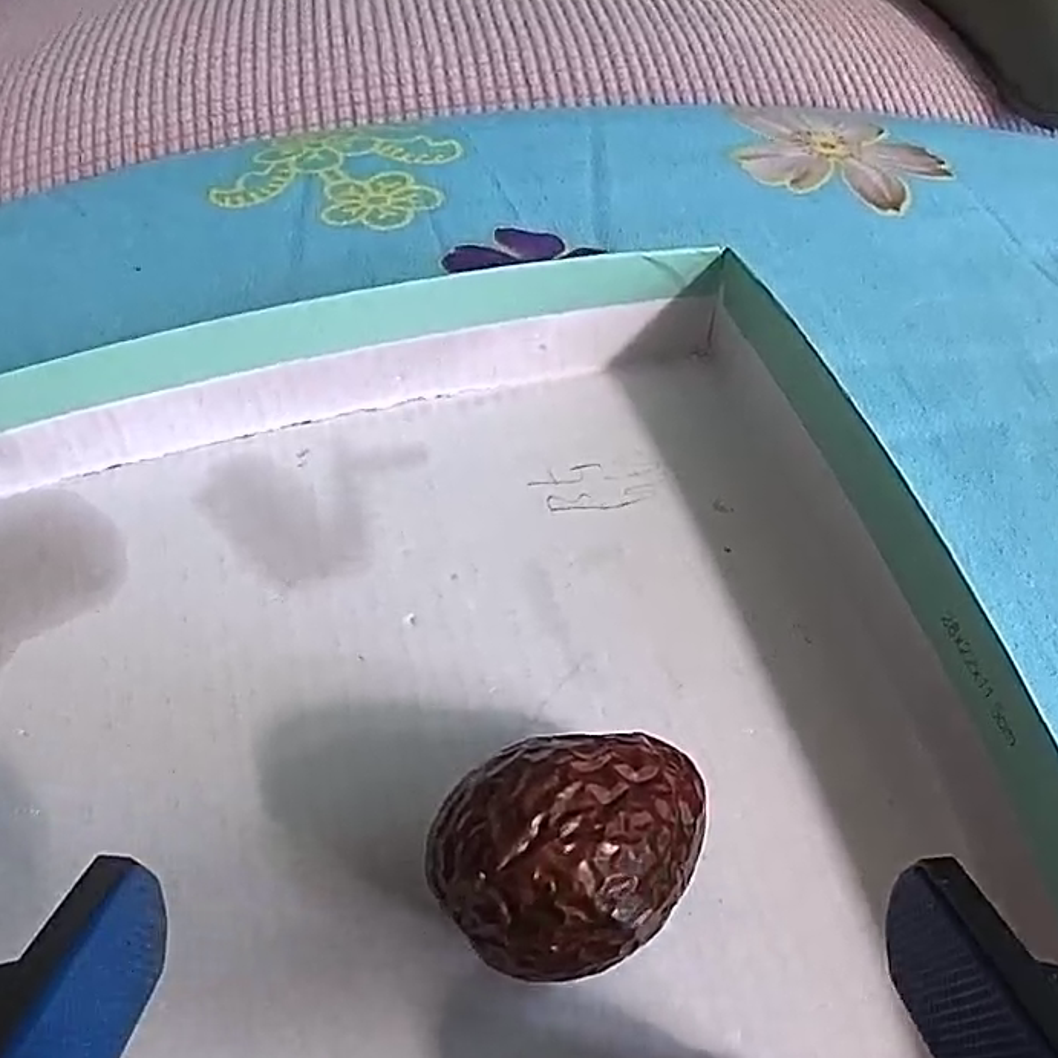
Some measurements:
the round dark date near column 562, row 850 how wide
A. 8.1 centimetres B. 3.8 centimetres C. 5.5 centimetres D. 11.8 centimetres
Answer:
B.
